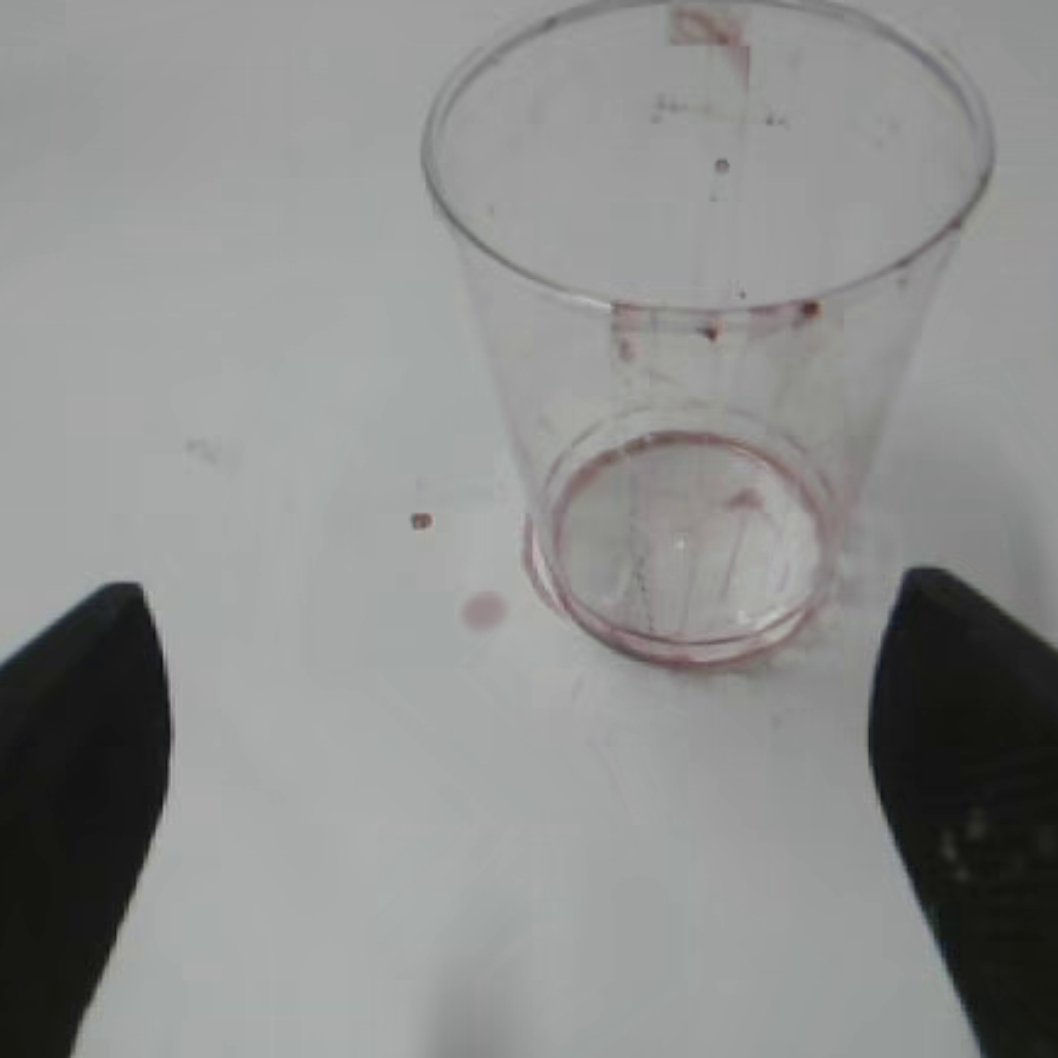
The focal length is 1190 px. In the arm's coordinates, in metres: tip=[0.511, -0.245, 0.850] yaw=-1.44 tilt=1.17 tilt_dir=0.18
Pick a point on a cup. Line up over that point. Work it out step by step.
Cup: pixel (708, 188)
Spot straight below the gripper: (574, 938)
Error right in the picture ≈ 0.031 m
Error up in the picture ≈ 0.103 m
Picture right, in the arm's axes = (cos(yaw), sin(yaw)) = (cos(-1.44), sin(-1.44)) = (0.130, -0.991)
Picture up, in the arm's axes = (-sin(yaw), cos(yaw)) = (0.991, 0.130)
Move = error right * picture right + error up * picture up = 0.031 * (0.130, -0.991) + 0.103 * (0.991, 0.130) = (0.106, -0.017) m
Target = tip + move = (0.511, -0.245) + (0.106, -0.017) = (0.617, -0.262) m
Length of the move = sqrt(0.106^2 + (-0.017)^2) = 0.107 m
Lined up before the move (within 0.02 m)? 0.107 >= 0.02, so no
